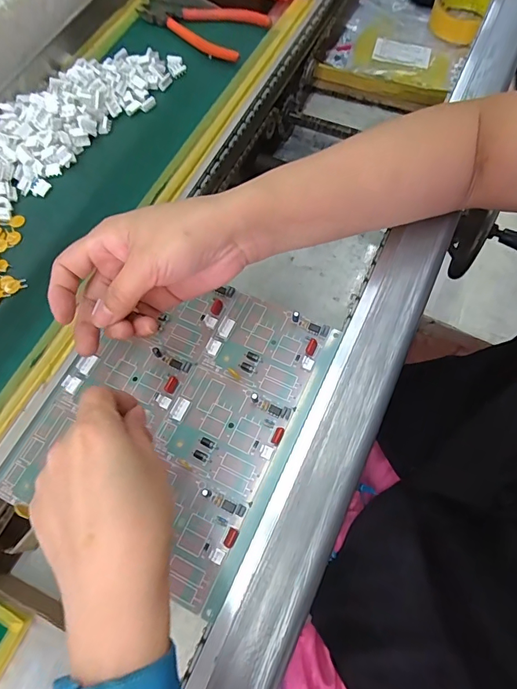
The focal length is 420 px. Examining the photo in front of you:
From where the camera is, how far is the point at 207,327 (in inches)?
13.45

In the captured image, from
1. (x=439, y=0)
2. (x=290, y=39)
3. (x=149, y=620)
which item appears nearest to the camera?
(x=149, y=620)

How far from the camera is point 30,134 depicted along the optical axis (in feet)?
1.280

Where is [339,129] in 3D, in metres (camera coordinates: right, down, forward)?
(0.099, -0.260, 0.511)

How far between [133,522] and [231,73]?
449mm

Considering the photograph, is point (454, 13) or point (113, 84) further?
point (454, 13)

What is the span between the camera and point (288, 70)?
1.534ft

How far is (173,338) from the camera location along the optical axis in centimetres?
34.1

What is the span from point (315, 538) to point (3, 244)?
34.5 centimetres

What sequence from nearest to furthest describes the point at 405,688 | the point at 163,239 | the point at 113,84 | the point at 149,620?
1. the point at 149,620
2. the point at 163,239
3. the point at 405,688
4. the point at 113,84

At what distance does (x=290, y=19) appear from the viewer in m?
0.467

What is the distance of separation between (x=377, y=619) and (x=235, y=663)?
12.5 centimetres

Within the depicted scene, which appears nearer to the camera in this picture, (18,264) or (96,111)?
(18,264)

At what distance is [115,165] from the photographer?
0.411m

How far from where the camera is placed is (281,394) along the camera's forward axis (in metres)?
0.319

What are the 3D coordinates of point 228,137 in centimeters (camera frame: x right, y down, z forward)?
(-3.0, -20.5, 41.8)

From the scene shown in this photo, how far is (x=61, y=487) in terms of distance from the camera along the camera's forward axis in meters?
0.204

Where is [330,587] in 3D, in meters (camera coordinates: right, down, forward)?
(0.062, 0.210, 0.365)

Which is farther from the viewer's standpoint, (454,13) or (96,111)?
(454,13)

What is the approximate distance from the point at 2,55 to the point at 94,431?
0.444 metres

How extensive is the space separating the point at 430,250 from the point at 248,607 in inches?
11.57

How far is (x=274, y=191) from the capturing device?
27.0 cm

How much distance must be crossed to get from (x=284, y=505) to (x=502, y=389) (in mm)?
154
